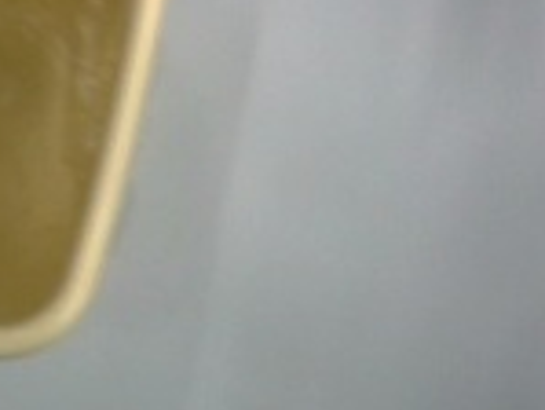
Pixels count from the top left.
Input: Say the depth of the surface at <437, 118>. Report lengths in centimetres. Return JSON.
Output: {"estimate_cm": 40.0}
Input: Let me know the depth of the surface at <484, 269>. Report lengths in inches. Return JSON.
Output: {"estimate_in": 15.9}
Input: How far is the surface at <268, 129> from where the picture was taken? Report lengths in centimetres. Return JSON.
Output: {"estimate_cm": 37.7}
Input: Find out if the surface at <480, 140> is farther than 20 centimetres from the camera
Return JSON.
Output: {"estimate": true}
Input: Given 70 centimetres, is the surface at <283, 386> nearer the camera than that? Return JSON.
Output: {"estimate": true}
